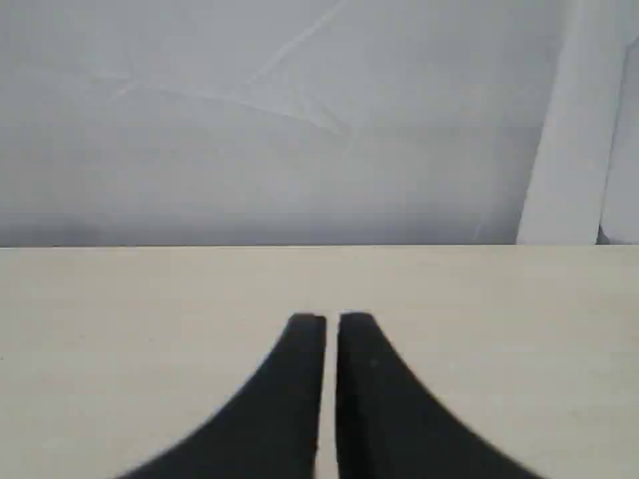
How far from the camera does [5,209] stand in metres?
0.741

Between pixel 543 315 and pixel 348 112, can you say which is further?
pixel 348 112

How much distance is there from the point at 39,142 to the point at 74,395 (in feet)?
1.217

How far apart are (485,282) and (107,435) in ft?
1.345

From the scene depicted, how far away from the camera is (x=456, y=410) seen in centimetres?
45.2

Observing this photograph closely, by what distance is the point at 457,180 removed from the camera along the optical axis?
75.4cm

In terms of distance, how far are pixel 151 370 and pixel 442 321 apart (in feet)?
0.877

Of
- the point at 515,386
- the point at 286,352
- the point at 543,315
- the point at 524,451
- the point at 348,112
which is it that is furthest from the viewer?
the point at 348,112

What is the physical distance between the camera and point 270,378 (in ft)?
0.291

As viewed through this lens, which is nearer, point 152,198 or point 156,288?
point 156,288

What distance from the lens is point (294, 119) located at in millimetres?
713

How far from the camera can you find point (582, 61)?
2.236 feet

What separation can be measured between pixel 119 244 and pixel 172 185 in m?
0.108

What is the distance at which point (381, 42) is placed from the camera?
681 millimetres

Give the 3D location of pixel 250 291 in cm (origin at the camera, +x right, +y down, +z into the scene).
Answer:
(-7.1, 5.3, 61.9)

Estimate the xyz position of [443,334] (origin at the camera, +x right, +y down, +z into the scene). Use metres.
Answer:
(0.114, 0.087, 0.551)

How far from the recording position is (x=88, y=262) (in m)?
0.672

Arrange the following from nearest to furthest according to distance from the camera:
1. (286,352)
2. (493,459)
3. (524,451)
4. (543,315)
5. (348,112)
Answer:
(493,459)
(286,352)
(524,451)
(543,315)
(348,112)

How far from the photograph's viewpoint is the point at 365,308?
59.2 cm

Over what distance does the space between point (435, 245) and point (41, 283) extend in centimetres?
44.9

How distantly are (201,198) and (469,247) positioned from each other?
1.110 feet

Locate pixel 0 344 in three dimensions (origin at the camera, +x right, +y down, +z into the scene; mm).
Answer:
(-274, 90, 520)

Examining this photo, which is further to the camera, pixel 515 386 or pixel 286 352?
pixel 515 386
